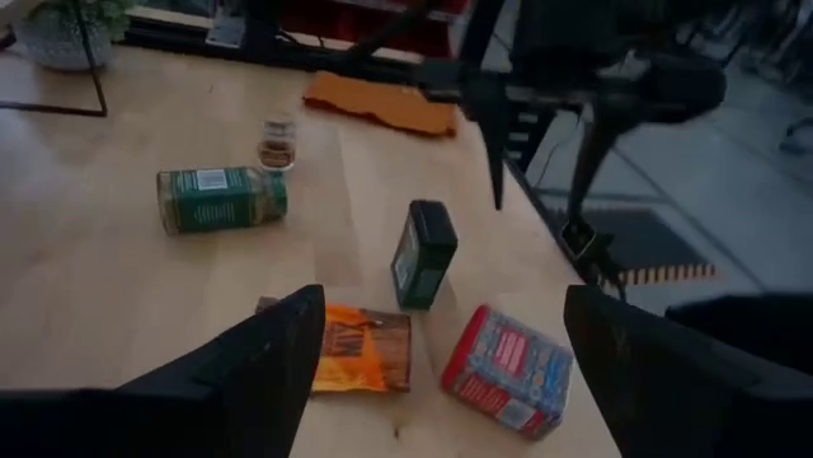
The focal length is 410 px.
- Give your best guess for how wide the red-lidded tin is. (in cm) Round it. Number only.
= 8
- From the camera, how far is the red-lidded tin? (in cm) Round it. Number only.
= 29
